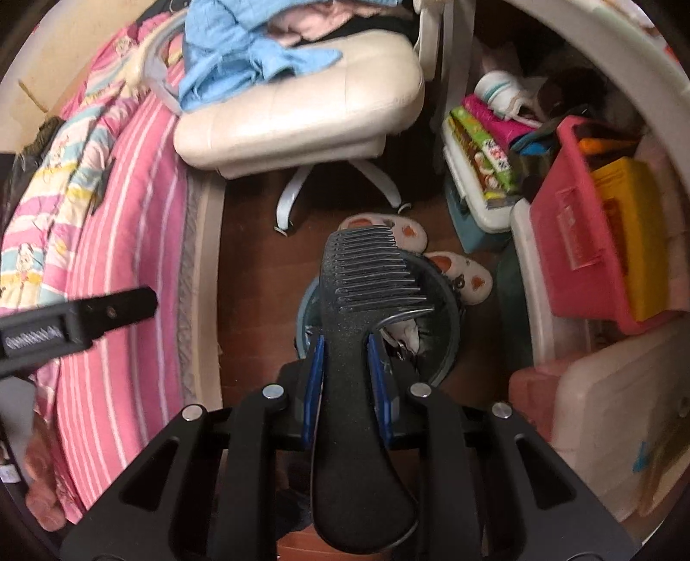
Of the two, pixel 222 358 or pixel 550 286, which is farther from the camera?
pixel 222 358

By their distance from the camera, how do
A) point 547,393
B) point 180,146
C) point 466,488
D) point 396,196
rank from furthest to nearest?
point 396,196 > point 180,146 > point 547,393 > point 466,488

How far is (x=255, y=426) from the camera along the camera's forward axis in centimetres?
5.6

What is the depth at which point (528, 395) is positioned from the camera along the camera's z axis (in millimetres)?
258

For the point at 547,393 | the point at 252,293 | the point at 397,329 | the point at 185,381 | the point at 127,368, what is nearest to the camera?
the point at 547,393

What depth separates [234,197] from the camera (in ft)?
3.082

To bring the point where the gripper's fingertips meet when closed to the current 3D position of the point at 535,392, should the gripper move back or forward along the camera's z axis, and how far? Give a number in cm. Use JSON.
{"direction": "forward", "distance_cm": 10.9}

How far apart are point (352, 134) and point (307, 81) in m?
0.139

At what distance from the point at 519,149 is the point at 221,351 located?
934mm

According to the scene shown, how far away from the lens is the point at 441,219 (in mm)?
763

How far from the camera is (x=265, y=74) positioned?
1.192 feet

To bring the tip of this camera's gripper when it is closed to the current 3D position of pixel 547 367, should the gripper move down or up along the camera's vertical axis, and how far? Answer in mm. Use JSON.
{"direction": "down", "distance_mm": 92}

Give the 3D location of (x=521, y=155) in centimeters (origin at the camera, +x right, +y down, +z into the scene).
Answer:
(28.6, -19.5, 33.2)

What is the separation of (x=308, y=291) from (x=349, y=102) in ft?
1.035

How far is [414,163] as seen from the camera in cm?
84.0

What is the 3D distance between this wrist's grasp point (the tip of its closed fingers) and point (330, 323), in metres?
0.016

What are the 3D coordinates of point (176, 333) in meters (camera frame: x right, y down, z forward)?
(-0.354, 0.121, 0.466)

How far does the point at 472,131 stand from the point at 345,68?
29.6 cm

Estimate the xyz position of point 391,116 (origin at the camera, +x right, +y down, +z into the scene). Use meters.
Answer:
(0.071, -0.246, 0.355)

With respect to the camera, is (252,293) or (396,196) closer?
(396,196)

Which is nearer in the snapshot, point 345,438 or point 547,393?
point 345,438

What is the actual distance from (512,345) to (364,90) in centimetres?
65.3

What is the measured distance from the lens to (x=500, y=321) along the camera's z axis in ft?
2.121

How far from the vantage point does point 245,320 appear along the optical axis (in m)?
0.785

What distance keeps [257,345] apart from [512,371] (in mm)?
732

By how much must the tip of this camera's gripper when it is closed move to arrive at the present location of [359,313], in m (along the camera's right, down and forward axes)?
(0.006, -0.017, 0.008)

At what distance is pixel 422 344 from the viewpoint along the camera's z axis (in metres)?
0.560
